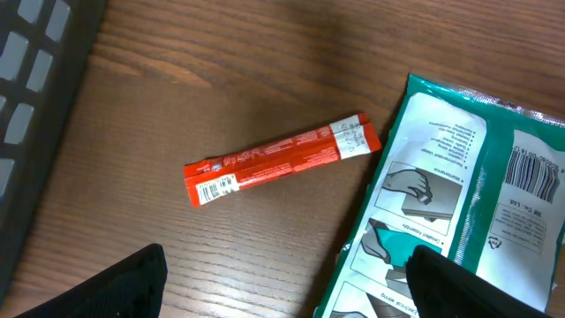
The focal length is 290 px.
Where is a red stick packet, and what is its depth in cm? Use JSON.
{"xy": [218, 176], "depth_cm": 22.5}
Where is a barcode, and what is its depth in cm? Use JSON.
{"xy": [532, 172], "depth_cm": 20.3}
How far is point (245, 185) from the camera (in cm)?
22.4
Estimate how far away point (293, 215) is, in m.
0.232
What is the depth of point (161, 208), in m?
0.230
